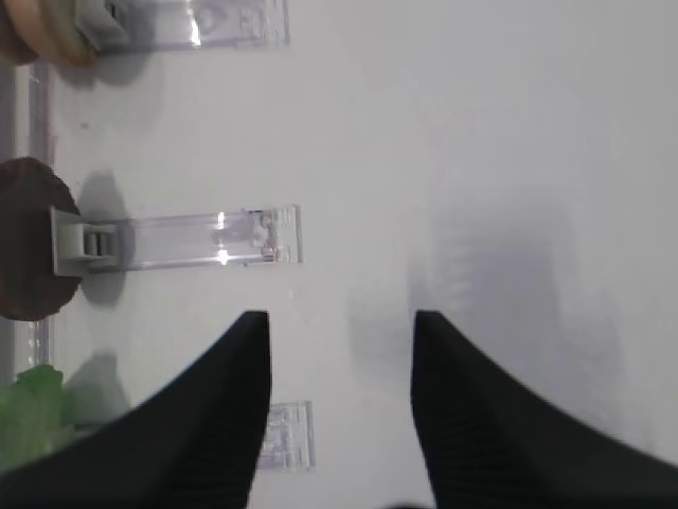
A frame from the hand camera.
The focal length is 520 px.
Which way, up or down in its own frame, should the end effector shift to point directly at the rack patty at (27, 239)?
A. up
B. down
B. down

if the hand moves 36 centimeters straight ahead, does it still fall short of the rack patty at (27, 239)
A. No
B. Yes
A. No

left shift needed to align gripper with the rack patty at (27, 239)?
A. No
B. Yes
B. Yes

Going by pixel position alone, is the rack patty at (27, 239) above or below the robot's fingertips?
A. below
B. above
B. above

